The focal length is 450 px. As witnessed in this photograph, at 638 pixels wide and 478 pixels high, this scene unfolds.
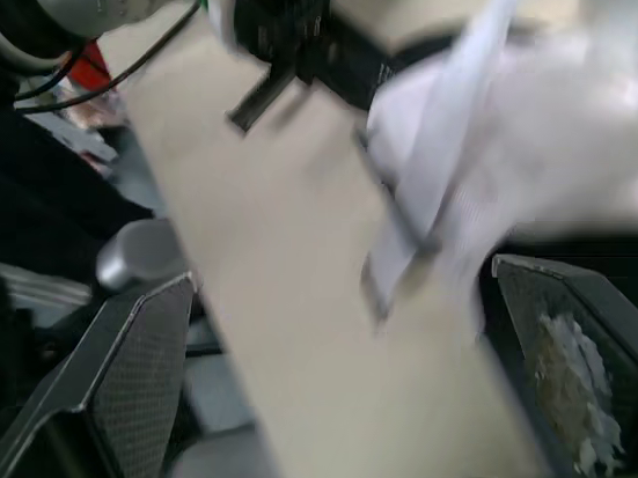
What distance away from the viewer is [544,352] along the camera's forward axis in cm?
8.3

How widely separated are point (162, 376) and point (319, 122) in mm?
213

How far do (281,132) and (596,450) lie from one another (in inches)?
9.53

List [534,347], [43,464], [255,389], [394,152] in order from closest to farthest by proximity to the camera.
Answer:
[43,464] < [534,347] < [394,152] < [255,389]

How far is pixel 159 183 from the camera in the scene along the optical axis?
1.029 feet

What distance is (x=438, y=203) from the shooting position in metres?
0.170

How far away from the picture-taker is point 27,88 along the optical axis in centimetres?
31.5

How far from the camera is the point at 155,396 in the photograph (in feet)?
0.251

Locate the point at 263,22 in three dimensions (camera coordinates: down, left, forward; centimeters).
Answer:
(-9.6, 2.5, 19.8)

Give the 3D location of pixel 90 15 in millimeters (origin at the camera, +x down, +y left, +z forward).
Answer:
(-129, 132, 255)

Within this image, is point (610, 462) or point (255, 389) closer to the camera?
point (610, 462)

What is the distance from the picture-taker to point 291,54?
0.702 ft

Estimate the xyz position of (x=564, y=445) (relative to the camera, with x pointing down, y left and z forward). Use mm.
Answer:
(35, -42, 76)

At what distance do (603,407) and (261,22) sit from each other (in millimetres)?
193

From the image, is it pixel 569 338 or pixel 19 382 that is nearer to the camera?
pixel 569 338

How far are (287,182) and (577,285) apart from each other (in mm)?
206

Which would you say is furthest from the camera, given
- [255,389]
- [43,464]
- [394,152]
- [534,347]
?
[255,389]

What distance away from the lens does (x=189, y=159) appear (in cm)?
30.7

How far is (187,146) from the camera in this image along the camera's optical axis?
0.311 m

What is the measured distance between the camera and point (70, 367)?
6.5 centimetres

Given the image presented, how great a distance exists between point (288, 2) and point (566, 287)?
6.78 inches

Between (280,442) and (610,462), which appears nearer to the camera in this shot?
(610,462)
